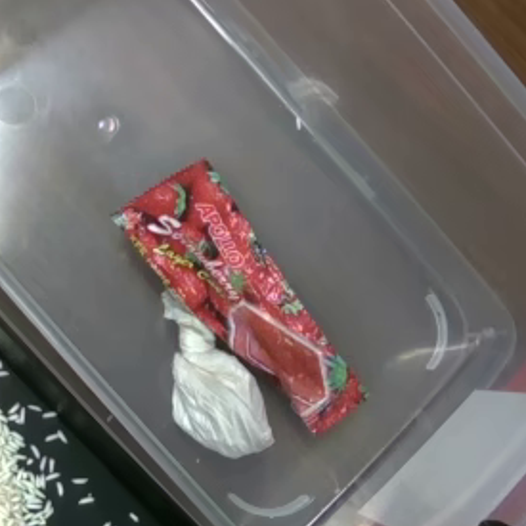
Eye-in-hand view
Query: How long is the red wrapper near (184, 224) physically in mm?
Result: 134 millimetres.
